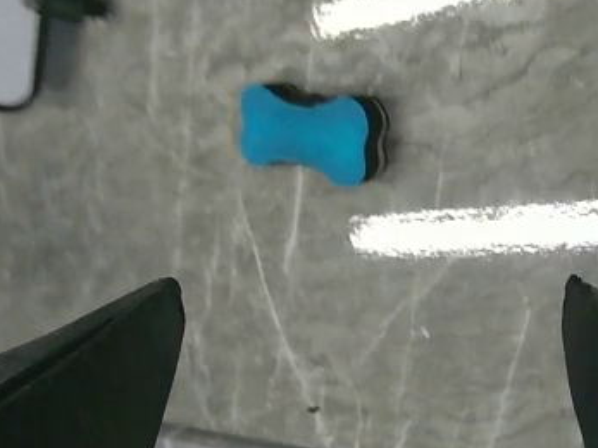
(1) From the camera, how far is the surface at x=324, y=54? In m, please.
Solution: 0.31
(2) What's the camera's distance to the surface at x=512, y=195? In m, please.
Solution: 0.27
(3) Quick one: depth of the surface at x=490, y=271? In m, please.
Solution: 0.28
